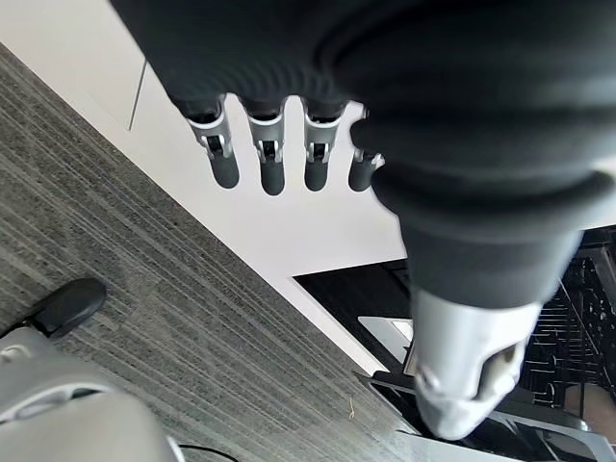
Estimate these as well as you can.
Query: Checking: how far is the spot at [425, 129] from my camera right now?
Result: 4.6 cm.
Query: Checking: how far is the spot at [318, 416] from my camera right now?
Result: 79.1 cm.
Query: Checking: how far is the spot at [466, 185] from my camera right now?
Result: 4.6 cm.
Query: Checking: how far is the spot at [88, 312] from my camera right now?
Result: 52.7 cm.
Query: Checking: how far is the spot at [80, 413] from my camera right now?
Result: 16.6 cm.
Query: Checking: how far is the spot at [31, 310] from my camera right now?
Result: 49.7 cm.
